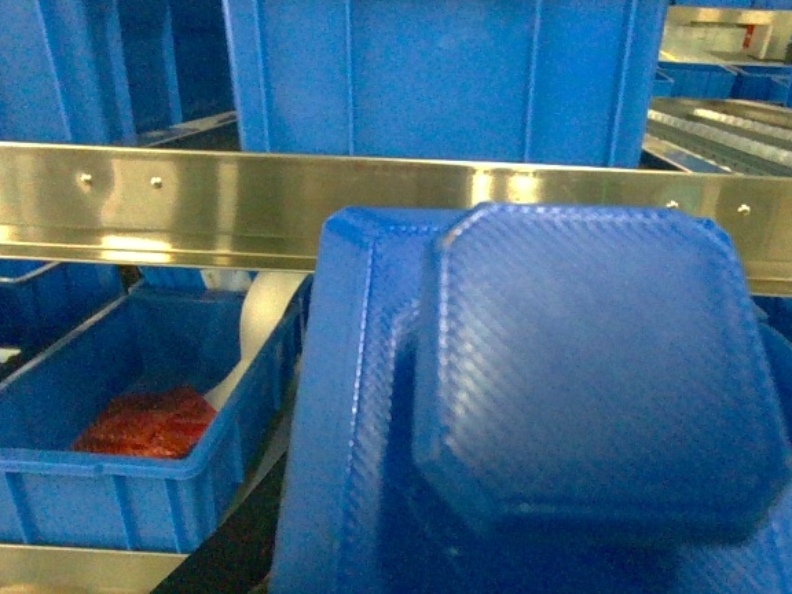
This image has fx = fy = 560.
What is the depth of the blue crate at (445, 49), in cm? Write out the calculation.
Real size ≈ 30.7 cm
Edges: (230, 40), (656, 58)
Size in pixels = √((656 - 230)² + (58 - 40)²) = 426 px
Depth = focal length × real size / size in pixels = 560 × 30.7 / 426 = 40.4 cm
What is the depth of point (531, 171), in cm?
42.4
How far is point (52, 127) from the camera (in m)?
0.460
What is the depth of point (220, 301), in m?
1.090
